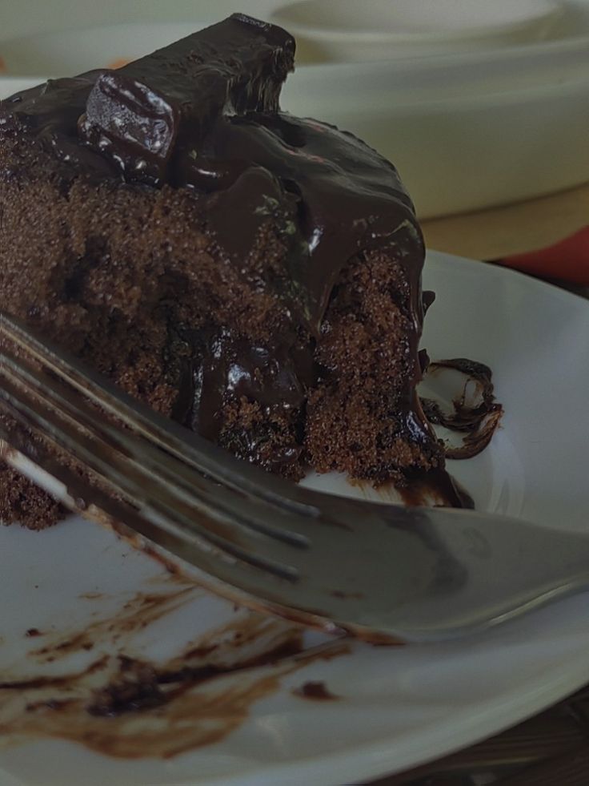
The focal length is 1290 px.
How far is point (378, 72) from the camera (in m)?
0.255
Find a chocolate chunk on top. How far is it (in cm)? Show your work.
Pixel: (185, 92)
Endpoints: (89, 143), (290, 36)
Apparent size = √((290 - 89)² + (143 - 36)²) = 228 px
Physical size ≈ 3.3 cm
Distance from the camera = focal length · physical size / apparent size = 1290 · 3.3 / 228 = 18.7 cm
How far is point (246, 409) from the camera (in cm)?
19.6
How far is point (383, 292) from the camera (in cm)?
19.2
